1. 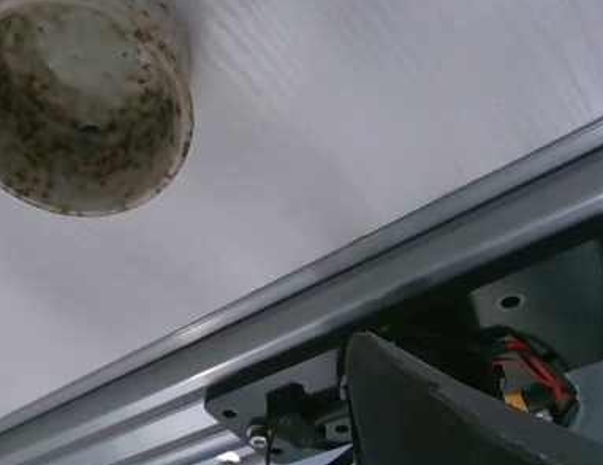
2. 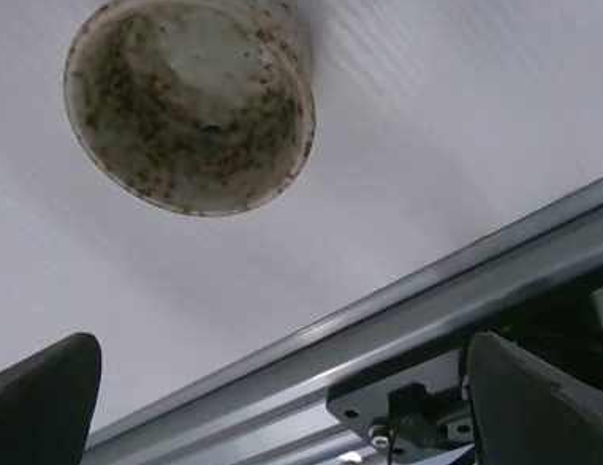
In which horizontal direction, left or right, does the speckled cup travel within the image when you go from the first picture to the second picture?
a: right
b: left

a

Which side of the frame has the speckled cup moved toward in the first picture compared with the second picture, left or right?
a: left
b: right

a

